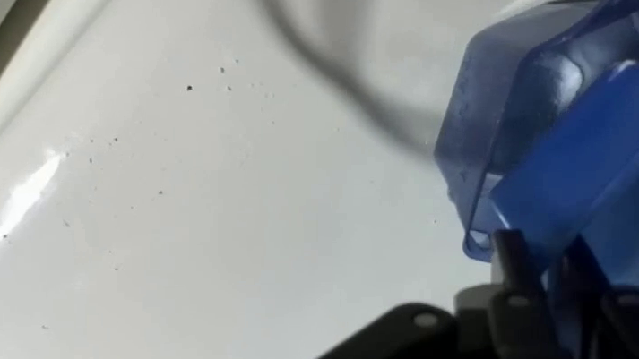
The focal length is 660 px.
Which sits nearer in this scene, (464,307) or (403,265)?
(464,307)

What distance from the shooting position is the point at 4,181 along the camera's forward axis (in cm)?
24.5

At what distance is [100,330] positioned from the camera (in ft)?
0.867

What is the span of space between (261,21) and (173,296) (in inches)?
4.33

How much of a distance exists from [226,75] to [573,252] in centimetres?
14.1

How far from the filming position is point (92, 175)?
0.246 metres

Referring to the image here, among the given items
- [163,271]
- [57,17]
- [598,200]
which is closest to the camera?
[598,200]

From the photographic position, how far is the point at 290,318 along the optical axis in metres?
0.273

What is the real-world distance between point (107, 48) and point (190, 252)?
0.257ft

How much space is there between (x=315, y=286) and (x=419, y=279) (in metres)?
0.044

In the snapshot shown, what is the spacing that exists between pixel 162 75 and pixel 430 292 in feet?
0.449

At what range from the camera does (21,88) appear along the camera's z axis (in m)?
0.244

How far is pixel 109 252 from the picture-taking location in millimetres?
255

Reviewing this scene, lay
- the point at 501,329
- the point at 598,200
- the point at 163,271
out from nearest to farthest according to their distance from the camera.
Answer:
the point at 501,329, the point at 598,200, the point at 163,271

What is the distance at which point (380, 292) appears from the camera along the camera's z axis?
274 mm

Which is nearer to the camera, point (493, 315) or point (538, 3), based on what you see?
point (493, 315)

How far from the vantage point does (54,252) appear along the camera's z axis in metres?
0.253

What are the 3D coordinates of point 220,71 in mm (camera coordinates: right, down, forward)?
(-33, -38, 240)

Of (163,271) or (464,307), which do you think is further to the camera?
(163,271)

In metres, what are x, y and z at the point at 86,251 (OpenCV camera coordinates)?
(-0.083, 0.026, 0.254)

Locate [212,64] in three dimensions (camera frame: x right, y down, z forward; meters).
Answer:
(-0.036, -0.040, 0.239)

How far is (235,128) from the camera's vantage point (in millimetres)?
246

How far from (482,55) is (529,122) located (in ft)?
0.151
